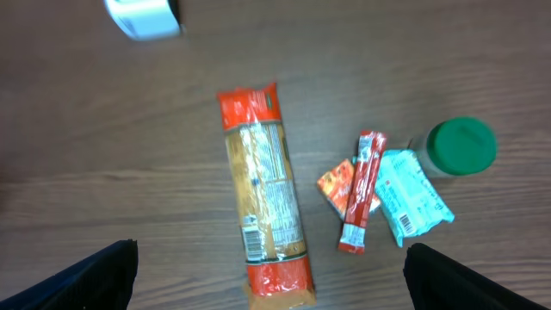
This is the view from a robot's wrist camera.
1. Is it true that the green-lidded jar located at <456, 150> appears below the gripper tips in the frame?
No.
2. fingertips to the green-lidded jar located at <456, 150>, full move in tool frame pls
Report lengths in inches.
The TCP reaches the green-lidded jar located at <456, 150> after a tool-frame translation of 8.0 inches to the right, 2.1 inches down and 8.4 inches forward.
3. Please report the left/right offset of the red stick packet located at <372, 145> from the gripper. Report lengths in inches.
My estimate is 5.0 inches to the right.
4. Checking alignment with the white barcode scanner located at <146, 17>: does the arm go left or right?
I'd say left.
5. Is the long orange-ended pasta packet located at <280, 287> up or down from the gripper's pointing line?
For pointing at the long orange-ended pasta packet located at <280, 287>, the required vertical shift in the end effector's frame is down.
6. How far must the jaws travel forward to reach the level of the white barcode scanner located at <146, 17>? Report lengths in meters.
The white barcode scanner located at <146, 17> is 0.387 meters ahead.
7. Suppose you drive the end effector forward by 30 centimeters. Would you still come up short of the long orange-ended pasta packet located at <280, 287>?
No
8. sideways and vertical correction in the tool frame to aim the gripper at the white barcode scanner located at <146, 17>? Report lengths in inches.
The alignment correction needed for the white barcode scanner located at <146, 17> in the gripper's frame is 7.5 inches to the left and 3.3 inches up.
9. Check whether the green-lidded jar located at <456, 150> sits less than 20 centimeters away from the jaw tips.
No
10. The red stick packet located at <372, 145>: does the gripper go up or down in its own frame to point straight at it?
For pointing at the red stick packet located at <372, 145>, the required vertical shift in gripper coordinates is down.
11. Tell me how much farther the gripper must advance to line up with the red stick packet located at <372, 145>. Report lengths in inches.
10.4 inches.
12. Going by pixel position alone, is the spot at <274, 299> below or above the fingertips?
In the 2D image, the spot at <274, 299> is below the fingertips.
